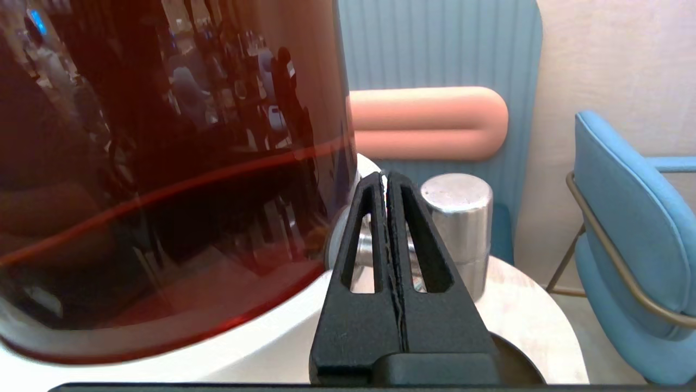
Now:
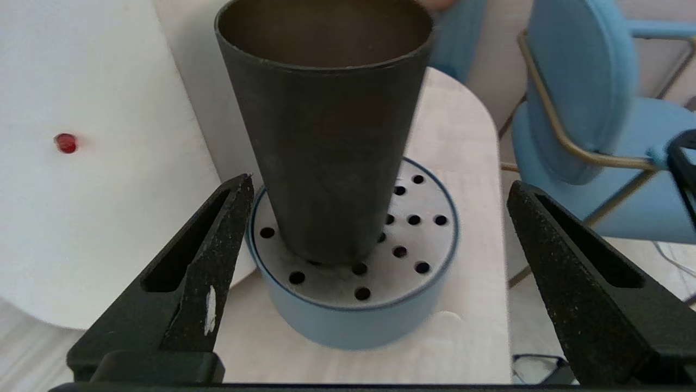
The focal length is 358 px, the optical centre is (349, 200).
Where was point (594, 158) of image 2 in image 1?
[681, 321]
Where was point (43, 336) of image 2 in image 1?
out of view
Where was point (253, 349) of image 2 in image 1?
out of view
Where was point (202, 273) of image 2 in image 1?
on the gripper
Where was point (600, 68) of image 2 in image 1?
[665, 237]
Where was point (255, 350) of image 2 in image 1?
out of view
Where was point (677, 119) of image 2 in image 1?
out of view
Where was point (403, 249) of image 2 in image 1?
out of view
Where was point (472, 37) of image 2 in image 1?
[520, 177]
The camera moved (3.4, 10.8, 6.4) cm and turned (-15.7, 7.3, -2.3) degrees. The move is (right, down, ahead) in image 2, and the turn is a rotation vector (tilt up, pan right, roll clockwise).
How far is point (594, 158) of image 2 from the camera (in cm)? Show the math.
Same point in image 1: (681, 321)
Lens distortion: small
With the camera's turn undone = (681, 321) rotated by (15.7, -7.3, 2.3) degrees = (588, 223)
Disparity in y = 223 − 158 = 65 px
Pixels from centre = 223 − 200 = 23 px
Depth = (focal length × move down − pixels from centre × move ahead) / disparity = (358 × 10.8 − 23 × 6.4) / 65 = (3866.4 − 147.2) / 65 = 3719.2 / 65 = 57.2 cm
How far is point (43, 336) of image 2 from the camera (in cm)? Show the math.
Same point in image 1: out of view, so can't triangulate
Estimated depth ≈ 24.0 cm
